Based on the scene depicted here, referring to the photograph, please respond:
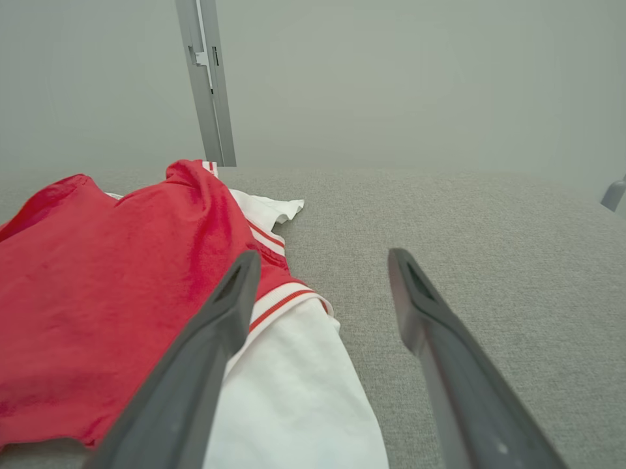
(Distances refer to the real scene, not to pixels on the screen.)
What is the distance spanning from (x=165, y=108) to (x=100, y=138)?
19.0cm

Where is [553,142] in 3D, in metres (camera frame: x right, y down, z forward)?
(0.549, -0.209, 0.724)

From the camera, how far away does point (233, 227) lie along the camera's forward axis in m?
0.235

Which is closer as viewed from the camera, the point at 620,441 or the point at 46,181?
the point at 620,441

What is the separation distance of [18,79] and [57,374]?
0.849 meters

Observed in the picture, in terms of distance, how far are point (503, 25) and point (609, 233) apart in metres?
0.481

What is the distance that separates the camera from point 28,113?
2.389 ft

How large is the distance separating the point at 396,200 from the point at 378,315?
0.586 ft

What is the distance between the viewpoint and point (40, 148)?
77.8cm

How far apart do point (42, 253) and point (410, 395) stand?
301 mm

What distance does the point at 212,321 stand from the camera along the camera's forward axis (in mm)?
78

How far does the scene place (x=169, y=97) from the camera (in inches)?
27.80

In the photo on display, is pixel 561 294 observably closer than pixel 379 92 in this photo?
Yes

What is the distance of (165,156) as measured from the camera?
30.72 inches

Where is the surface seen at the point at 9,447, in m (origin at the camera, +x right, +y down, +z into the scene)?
(-0.163, 0.115, 0.163)

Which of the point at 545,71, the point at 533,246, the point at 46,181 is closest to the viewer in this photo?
the point at 533,246

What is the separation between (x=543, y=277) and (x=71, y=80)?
91.8 centimetres

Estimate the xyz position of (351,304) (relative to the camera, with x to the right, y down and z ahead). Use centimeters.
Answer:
(2.9, 5.2, 23.9)

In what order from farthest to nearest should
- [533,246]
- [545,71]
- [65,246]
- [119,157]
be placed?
[119,157], [545,71], [533,246], [65,246]

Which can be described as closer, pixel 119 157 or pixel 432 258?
pixel 432 258

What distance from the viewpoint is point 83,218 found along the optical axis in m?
0.293

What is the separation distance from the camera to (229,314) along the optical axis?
8.0 centimetres

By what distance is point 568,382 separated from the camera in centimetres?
19.5
